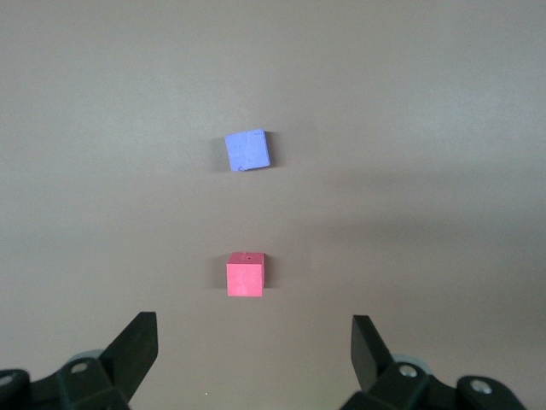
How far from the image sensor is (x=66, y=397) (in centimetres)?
9.3

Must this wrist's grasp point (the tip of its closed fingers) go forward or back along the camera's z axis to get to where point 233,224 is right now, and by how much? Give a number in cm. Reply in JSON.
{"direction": "forward", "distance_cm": 44.5}

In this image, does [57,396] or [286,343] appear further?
[286,343]

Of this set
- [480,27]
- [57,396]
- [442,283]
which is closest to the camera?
[57,396]

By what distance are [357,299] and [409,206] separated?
0.200 metres

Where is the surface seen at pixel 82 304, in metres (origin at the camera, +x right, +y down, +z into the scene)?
(-0.379, 0.188, 0.644)

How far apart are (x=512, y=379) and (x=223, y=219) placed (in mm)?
652

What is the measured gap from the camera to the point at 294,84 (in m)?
0.564

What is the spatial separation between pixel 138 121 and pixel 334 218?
38.9 cm

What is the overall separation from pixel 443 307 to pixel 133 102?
2.246 feet

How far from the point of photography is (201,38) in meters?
0.554

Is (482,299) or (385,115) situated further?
(482,299)

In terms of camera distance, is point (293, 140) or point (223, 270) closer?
point (293, 140)

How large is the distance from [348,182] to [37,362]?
0.717 metres

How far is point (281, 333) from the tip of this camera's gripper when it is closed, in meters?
0.516

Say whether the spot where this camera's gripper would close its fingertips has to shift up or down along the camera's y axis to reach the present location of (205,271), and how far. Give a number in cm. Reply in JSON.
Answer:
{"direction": "down", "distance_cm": 5.6}

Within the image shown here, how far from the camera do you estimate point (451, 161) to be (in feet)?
1.905

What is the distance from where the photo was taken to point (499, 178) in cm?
58.4

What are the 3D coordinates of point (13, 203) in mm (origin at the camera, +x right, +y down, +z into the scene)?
(-488, -9, 609)

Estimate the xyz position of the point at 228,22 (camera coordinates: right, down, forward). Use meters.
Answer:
(-0.079, -0.311, 0.549)

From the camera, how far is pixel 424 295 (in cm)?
62.6

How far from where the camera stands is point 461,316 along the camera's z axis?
631mm

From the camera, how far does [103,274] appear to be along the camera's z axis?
0.632 meters

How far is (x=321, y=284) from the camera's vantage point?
62.6 cm

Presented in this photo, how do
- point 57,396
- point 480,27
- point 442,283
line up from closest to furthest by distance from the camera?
point 57,396
point 480,27
point 442,283

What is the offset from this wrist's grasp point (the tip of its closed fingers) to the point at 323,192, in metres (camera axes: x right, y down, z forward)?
(0.097, -0.091, 0.431)

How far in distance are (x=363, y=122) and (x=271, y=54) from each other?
195mm
